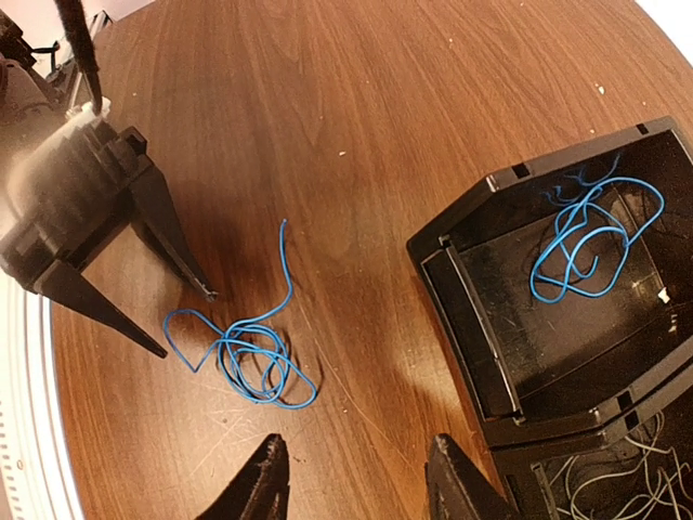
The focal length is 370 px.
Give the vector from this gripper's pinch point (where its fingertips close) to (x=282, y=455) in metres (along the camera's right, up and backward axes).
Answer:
(-0.021, 0.000, 0.003)

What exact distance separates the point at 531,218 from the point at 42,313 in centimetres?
40.7

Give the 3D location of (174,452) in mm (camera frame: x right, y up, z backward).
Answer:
(-122, -134, -208)

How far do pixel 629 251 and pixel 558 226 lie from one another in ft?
0.198

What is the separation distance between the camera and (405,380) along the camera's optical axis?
20.7 centimetres

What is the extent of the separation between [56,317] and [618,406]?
1.302 feet

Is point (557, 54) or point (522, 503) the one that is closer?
point (522, 503)

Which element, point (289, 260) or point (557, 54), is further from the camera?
point (557, 54)

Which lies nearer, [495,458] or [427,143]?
[495,458]

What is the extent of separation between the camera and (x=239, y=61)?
0.300 m

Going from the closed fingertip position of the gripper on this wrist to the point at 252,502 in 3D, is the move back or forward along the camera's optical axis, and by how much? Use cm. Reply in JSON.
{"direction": "back", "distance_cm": 3.0}

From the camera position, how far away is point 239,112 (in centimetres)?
28.0

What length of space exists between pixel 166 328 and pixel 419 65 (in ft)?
0.928

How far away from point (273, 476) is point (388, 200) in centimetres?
19.0

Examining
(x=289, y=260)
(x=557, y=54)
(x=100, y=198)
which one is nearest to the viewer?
(x=100, y=198)

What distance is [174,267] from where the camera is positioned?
0.198m

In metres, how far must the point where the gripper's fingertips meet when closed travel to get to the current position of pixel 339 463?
0.126

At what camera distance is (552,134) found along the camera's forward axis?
0.241 m

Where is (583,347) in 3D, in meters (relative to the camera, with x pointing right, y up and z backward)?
(0.146, -0.057, -0.196)

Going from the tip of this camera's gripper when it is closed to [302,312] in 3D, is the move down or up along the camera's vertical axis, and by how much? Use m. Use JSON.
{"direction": "up", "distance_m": 0.020}

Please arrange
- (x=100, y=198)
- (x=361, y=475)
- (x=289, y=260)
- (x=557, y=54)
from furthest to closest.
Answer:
1. (x=557, y=54)
2. (x=289, y=260)
3. (x=361, y=475)
4. (x=100, y=198)

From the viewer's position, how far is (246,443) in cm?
20.6

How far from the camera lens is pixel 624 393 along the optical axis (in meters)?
0.118

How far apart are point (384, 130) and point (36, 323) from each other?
354 millimetres

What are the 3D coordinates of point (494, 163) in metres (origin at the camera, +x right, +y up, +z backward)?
(0.100, 0.066, -0.240)

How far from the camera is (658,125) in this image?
15.0 centimetres

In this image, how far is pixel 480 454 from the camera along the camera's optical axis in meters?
0.188
